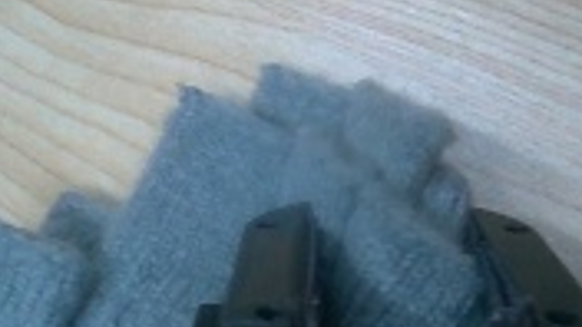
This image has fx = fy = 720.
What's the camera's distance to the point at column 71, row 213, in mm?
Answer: 139 mm
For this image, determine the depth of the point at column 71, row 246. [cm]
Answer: 12.1 cm
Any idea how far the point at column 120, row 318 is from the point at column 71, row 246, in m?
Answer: 0.023 m
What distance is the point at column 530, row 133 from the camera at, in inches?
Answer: 4.7 in
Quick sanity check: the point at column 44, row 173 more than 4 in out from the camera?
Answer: yes
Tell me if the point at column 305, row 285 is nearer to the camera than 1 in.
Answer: no
